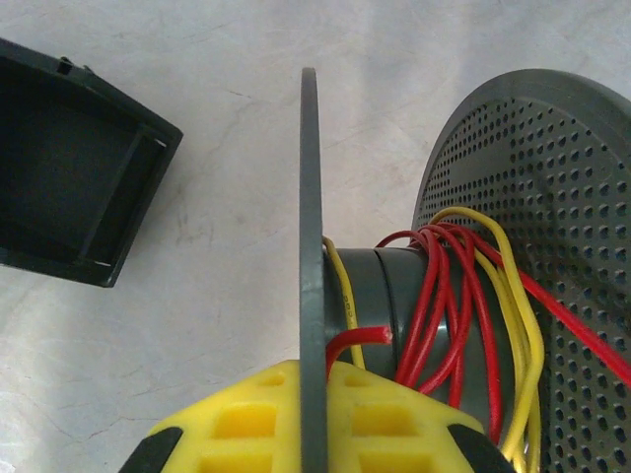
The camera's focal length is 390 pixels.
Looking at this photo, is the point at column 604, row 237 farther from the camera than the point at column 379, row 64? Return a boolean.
false
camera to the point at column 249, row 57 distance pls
roughly 30.7 cm
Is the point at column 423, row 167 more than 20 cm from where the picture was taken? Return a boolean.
true
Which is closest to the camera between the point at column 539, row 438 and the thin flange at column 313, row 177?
the thin flange at column 313, row 177
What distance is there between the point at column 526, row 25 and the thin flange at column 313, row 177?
roughly 34.0 cm
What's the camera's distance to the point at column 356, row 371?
roughly 8.3 cm
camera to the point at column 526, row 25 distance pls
roughly 31.0 cm
